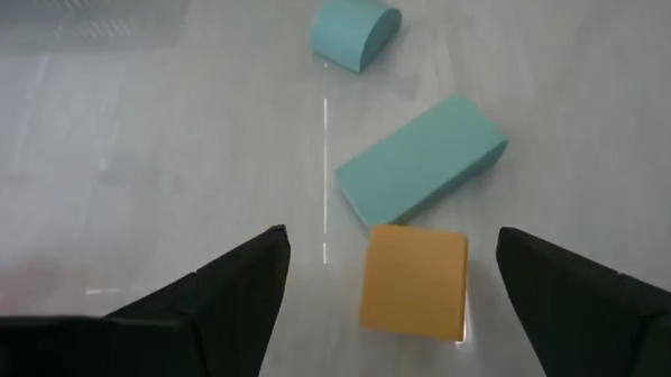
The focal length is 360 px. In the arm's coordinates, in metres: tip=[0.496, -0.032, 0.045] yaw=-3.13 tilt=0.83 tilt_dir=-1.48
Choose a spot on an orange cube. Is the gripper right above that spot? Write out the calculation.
Orange cube: at (414, 282)
Going straight down, the gripper lands at: (395, 241)
Error right in the image ≈ 0.005 m
Error up in the image ≈ -0.012 m
Image right, in the arm's axes = (cos(yaw), sin(yaw)) = (cos(-3.13), sin(-3.13)) = (-1.000, -0.012)
Image up, in the arm's axes = (-sin(yaw), cos(yaw)) = (0.012, -1.000)
Move = error right × image right + error up × image up = 0.005 × (-1.000, -0.012) + (-0.012) × (0.012, -1.000) = (-0.005, 0.012) m
Goal = tip + move = (0.496, -0.032) + (-0.005, 0.012) = (0.491, -0.020) m
Distance to move = √((-0.005)² + 0.012²) = 0.013 m
Lined up (within 0.02 m)? 0.013 < 0.02, so yes
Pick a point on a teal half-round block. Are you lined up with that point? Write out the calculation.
Teal half-round block: at (354, 29)
Going straight down, the gripper lands at: (395, 241)
Error right in the image ≈ -0.014 m
Error up in the image ≈ 0.095 m
Image right, in the arm's axes = (cos(yaw), sin(yaw)) = (cos(-3.13), sin(-3.13)) = (-1.000, -0.012)
Image up, in the arm's axes = (-sin(yaw), cos(yaw)) = (0.012, -1.000)
Move = error right × image right + error up × image up = -0.014 × (-1.000, -0.012) + 0.095 × (0.012, -1.000) = (0.015, -0.095) m
Goal = tip + move = (0.496, -0.032) + (0.015, -0.095) = (0.511, -0.127) m
Distance to move = √(0.015² + (-0.095)²) = 0.096 m
Lined up (within 0.02 m)? 0.096 ≥ 0.02, so no
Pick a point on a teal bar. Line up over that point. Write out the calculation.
Teal bar: at (421, 158)
Going straight down, the gripper lands at: (395, 241)
Error right in the image ≈ 0.010 m
Error up in the image ≈ 0.035 m
Image right, in the arm's axes = (cos(yaw), sin(yaw)) = (cos(-3.13), sin(-3.13)) = (-1.000, -0.012)
Image up, in the arm's axes = (-sin(yaw), cos(yaw)) = (0.012, -1.000)
Move = error right × image right + error up × image up = 0.010 × (-1.000, -0.012) + 0.035 × (0.012, -1.000) = (-0.010, -0.035) m
Goal = tip + move = (0.496, -0.032) + (-0.010, -0.035) = (0.486, -0.067) m
Distance to move = √((-0.010)² + (-0.035)²) = 0.036 m
Lined up already (within 0.02 m)? 0.036 ≥ 0.02, so no
